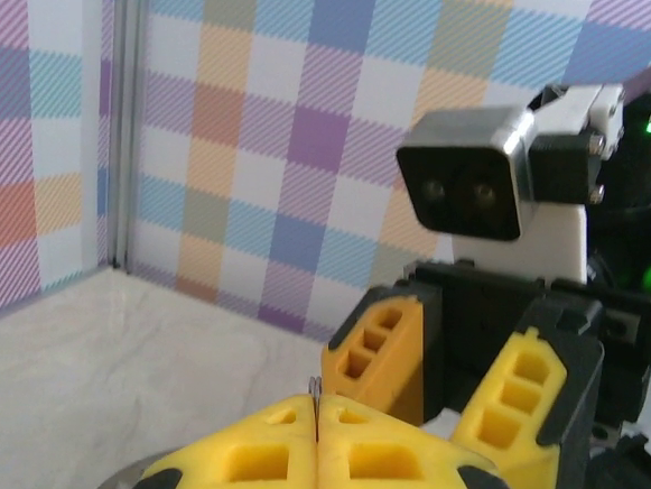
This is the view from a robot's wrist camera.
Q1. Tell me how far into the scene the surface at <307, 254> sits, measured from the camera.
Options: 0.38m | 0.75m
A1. 0.75m

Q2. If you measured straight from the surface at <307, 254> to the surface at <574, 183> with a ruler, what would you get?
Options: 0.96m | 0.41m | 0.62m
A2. 0.62m

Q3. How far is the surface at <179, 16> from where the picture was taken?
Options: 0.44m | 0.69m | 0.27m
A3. 0.69m

